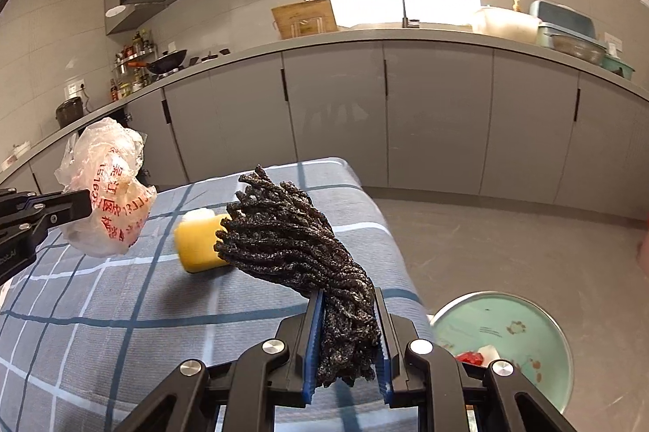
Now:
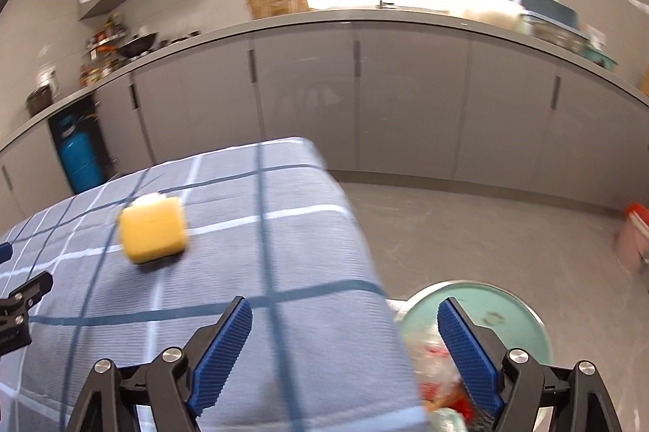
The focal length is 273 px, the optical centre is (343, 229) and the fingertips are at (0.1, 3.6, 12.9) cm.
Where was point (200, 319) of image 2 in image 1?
[258, 322]
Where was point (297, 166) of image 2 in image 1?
[339, 186]
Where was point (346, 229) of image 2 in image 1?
[387, 245]
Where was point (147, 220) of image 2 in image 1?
[203, 234]
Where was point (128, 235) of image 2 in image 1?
[184, 247]
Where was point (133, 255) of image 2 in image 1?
[190, 265]
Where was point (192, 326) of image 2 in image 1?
[250, 328]
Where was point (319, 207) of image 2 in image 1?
[362, 224]
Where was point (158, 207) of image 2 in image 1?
[212, 222]
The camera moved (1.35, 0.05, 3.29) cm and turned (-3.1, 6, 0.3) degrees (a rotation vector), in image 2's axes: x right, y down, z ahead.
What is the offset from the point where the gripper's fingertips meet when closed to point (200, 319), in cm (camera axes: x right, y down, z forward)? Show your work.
Same point in image 1: (258, 322)
Lens distortion: too large to triangulate
Depth ~ 18.0 cm
Right of the camera ~ -10.9 cm
Down from the camera ~ 6.9 cm
Offset = (right, down, depth) - fingertips = (-10.9, 6.9, 18.0) - (0.1, 3.6, 12.9) = (-11.0, 3.3, 5.1) cm
Between the fingers? no
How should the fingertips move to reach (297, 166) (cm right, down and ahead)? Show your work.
Same point in image 1: (339, 186)
Lens distortion: too large to triangulate
Depth ~ 36.1 cm
Right of the camera ~ -6.2 cm
Down from the camera ~ -8.6 cm
Offset = (right, down, depth) - fingertips = (-6.2, -8.6, 36.1) - (0.1, 3.6, 12.9) = (-6.3, -12.2, 23.2) cm
Between the fingers? no
